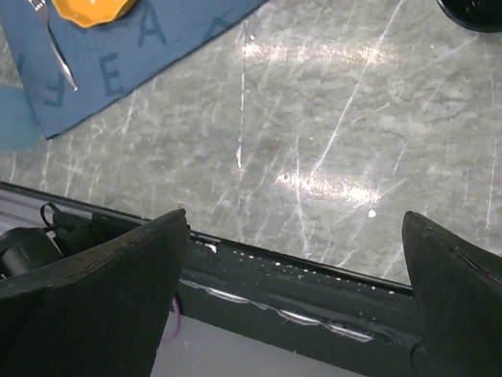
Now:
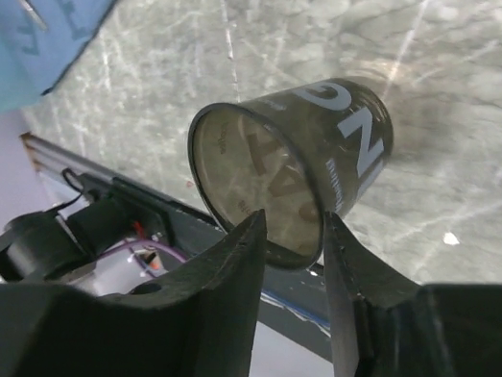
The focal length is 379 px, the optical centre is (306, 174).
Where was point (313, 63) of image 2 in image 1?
[296, 113]
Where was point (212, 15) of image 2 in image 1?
[234, 85]
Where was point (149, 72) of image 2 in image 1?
[170, 120]
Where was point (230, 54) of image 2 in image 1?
[241, 108]
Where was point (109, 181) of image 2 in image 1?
[89, 216]
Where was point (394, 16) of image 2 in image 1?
[343, 90]
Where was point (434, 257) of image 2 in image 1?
[362, 228]
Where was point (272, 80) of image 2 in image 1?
[268, 123]
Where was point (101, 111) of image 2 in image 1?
[107, 152]
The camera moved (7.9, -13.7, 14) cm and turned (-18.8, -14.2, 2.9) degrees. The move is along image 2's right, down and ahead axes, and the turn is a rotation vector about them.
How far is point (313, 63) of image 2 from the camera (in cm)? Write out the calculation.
Same point in image 1: (296, 113)
Lens distortion: small
Corrected for the turn = (296, 113) rotated by (18.8, 14.2, -2.9) degrees = (390, -33)
Parallax in y = -33 - 63 = -96 px
Pixels from centre = -33 - 174 = -207 px
Depth = (focal length · move down - pixels from centre · move ahead) / parallax = (379 · (-13.7) - (-207) · 14) / (-96) = (-5192.3 - (-2898)) / (-96) = -2294.3 / (-96) = 23.9 cm
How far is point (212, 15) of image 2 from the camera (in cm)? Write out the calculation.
Same point in image 1: (234, 85)
Lens distortion: small
Corrected for the turn = (234, 85) rotated by (18.8, 14.2, -2.9) degrees = (318, -58)
Parallax in x = 318 - 212 = 106 px
Pixels from centre = 318 - 306 = 12 px
Depth = (focal length · move right - pixels from centre · move ahead) / parallax = (379 · 7.9 - 12 · 14) / 106 = (2994.1 - 168) / 106 = 2826.1 / 106 = 26.7 cm
